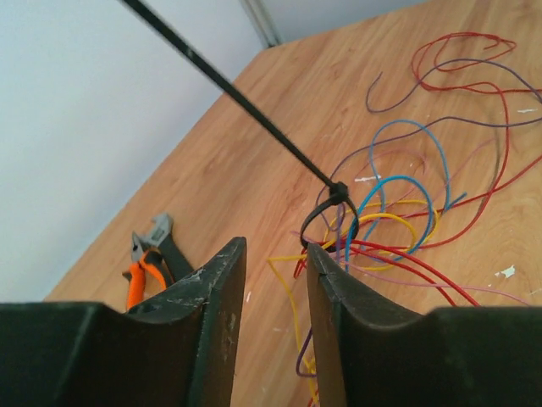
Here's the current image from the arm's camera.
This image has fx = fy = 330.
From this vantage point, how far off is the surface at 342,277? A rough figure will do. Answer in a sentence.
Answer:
I'd estimate 4 in.
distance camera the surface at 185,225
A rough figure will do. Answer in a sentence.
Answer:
That's 17 in.
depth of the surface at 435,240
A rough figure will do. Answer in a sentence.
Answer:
I'd say 10 in.
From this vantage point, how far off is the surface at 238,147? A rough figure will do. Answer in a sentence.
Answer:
It's 19 in away.
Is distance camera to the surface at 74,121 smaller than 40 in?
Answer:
yes
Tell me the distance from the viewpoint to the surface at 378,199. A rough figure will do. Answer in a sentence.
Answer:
I'd say 12 in.
